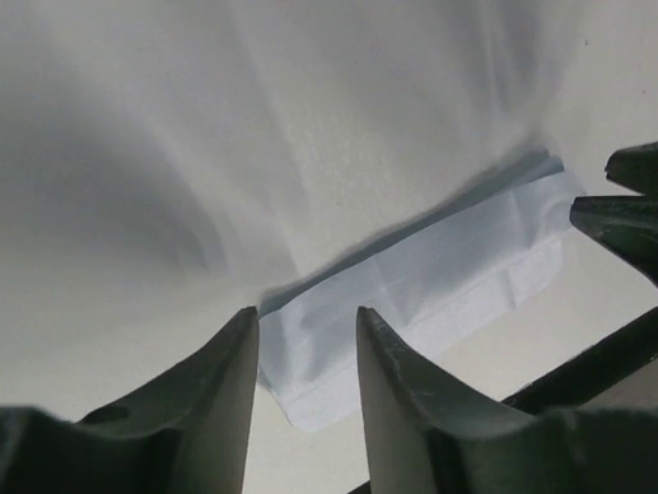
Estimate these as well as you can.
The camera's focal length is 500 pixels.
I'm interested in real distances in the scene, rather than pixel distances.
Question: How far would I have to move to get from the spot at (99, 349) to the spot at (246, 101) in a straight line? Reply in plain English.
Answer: Measured in 3D, the distance from the spot at (99, 349) to the spot at (246, 101) is 88 millimeters.

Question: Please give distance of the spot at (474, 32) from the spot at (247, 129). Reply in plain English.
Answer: The vector from the spot at (474, 32) to the spot at (247, 129) has a length of 78 millimeters.

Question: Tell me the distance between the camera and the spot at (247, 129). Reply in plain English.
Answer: Measured from the camera, the spot at (247, 129) is 140 millimeters away.

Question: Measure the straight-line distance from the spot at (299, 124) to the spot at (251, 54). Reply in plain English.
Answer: The vector from the spot at (299, 124) to the spot at (251, 54) has a length of 24 millimeters.

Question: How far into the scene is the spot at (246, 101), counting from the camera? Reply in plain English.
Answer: The distance between the lens and the spot at (246, 101) is 137 millimeters.

